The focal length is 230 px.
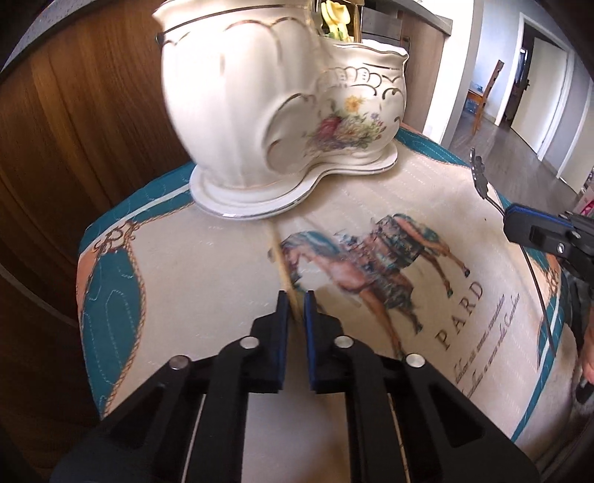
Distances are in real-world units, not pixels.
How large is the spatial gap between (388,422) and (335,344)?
0.036 metres

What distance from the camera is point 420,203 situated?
0.174 metres

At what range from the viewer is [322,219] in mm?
164

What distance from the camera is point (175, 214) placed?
0.165 meters

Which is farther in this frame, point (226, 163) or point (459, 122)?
point (459, 122)

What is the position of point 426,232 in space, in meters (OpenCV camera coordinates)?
(0.103, -0.008, 0.157)

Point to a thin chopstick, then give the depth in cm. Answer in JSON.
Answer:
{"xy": [284, 271], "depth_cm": 14.0}

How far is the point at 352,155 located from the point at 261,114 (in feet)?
0.297

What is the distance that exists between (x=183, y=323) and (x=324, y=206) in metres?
0.128

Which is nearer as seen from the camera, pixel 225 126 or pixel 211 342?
pixel 225 126

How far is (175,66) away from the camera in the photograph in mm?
69

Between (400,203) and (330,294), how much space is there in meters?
0.102

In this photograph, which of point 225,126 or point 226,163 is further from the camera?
point 226,163

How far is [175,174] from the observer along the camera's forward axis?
19.5 centimetres

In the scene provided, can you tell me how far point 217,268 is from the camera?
0.141 meters

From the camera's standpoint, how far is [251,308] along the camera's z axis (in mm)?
127

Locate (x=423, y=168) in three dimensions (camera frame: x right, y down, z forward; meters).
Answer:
(0.136, -0.079, 0.204)

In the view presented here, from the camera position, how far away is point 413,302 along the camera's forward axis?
126 mm
